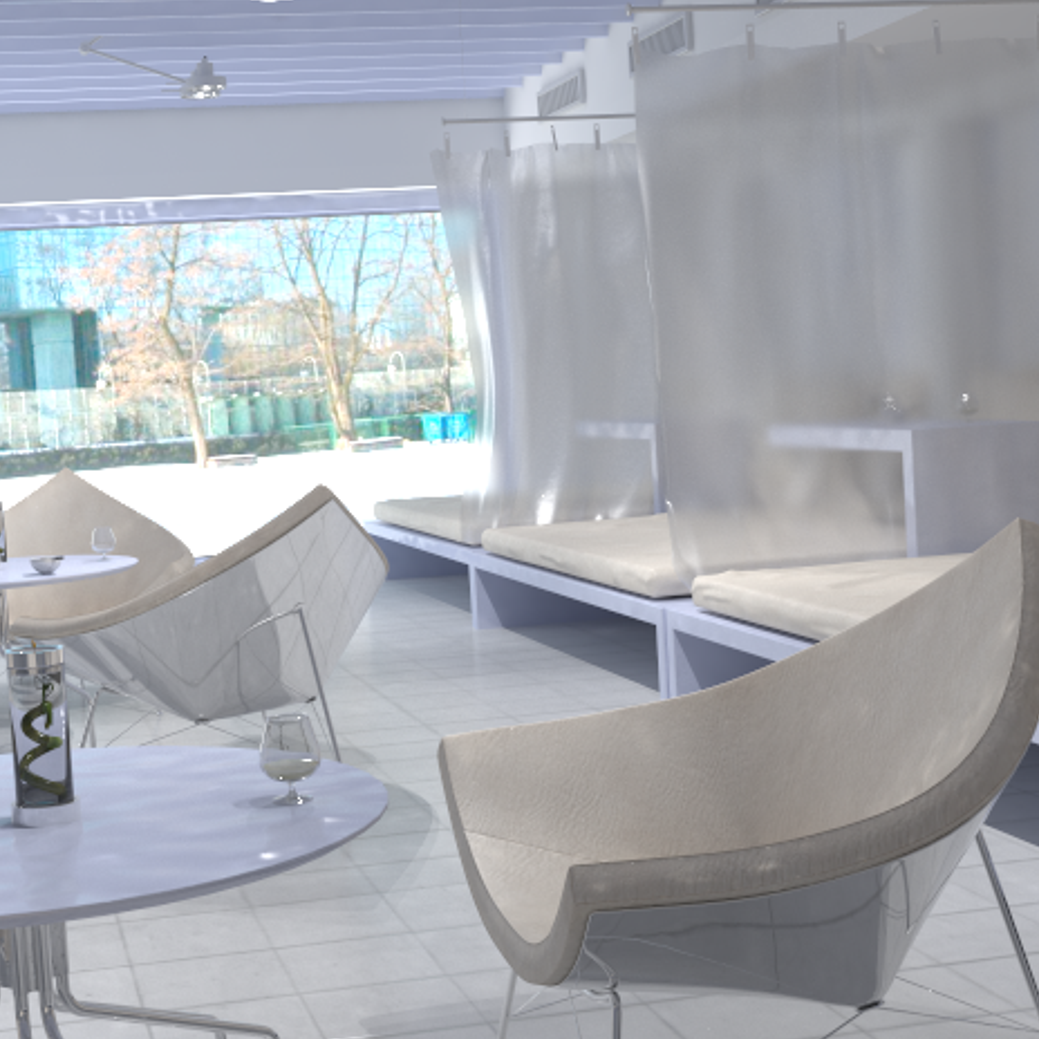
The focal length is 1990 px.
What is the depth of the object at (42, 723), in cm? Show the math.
Edges: (38, 643), (46, 824)
Physical size ≈ 19.5 cm
Size in the image = √((46 - 38)² + (824 - 643)²) = 181 px
Distance = focal length · physical size / size in the image = 1990 · 19.5 / 181 = 214.4 cm
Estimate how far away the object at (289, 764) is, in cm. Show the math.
Edges: (291, 712), (291, 805)
Physical size ≈ 10.1 cm
Size in the image = 805 - 712 = 93 px
Distance = focal length · physical size / size in the image = 1990 · 10.1 / 93 = 216.1 cm
